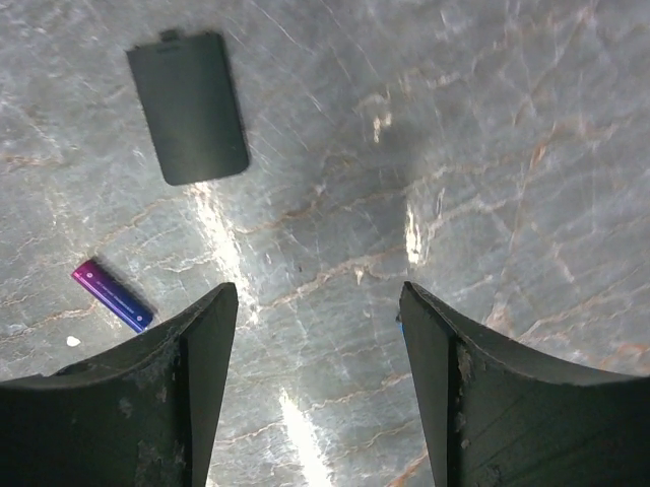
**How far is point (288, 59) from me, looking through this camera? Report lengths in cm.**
16.0 cm

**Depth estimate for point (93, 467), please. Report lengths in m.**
0.060 m

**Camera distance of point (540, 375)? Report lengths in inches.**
2.6 in

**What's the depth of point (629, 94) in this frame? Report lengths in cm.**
16.1 cm

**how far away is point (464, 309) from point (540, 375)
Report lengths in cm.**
13.5 cm

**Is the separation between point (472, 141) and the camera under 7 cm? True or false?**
false

